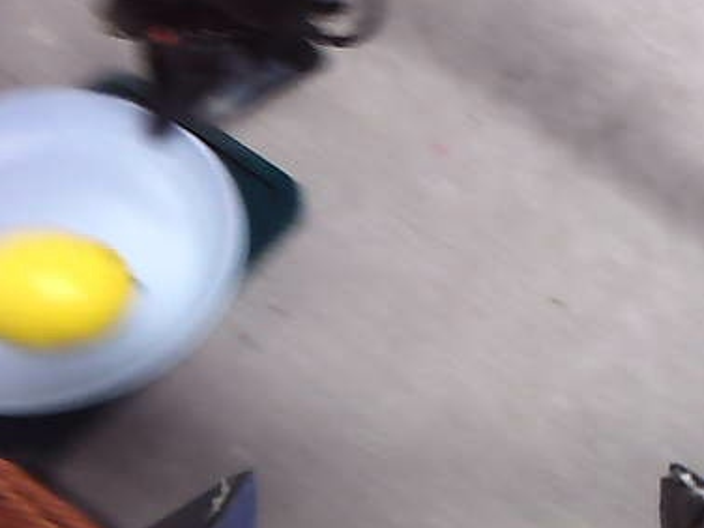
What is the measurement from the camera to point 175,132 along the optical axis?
542 millimetres

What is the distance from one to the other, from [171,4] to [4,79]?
6.07 inches

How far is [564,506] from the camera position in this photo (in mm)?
434

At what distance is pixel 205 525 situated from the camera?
0.311 feet

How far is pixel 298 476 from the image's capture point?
442 millimetres

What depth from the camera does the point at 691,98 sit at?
0.608m

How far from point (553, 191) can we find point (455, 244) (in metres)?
0.081

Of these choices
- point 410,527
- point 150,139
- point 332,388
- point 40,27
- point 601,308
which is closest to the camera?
point 410,527

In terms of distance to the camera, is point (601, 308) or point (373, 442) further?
point (601, 308)

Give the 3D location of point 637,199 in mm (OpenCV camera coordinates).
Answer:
(190, -44, 553)

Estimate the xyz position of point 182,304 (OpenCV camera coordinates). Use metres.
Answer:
(-0.093, 0.023, 0.489)

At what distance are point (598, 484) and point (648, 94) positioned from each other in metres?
0.306

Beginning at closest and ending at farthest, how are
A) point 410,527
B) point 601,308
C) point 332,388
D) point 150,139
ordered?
point 410,527, point 332,388, point 601,308, point 150,139

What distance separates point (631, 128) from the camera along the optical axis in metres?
0.589

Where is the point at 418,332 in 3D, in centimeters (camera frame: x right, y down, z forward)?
(3.8, 4.0, 49.2)

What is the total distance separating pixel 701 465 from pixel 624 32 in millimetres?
349

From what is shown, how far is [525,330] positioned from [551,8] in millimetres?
291

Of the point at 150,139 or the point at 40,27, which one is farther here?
the point at 40,27

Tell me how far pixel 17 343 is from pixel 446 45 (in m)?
0.356

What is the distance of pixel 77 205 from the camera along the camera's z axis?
0.529m

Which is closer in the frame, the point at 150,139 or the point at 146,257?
the point at 146,257

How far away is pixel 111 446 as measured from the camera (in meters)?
0.449

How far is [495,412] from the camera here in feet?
1.522
